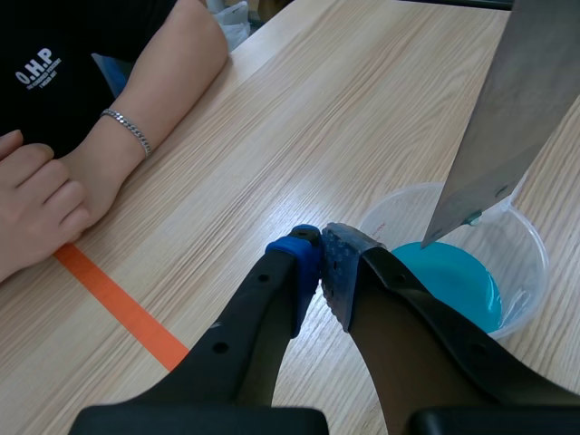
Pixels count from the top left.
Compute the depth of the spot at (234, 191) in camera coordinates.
35.2 centimetres.

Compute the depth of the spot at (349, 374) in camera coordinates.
23.5 centimetres.

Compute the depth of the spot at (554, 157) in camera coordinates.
29.9 centimetres.

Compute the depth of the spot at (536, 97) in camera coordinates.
8.2 centimetres.

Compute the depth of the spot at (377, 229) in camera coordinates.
21.5 centimetres.

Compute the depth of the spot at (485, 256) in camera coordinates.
21.7 centimetres.

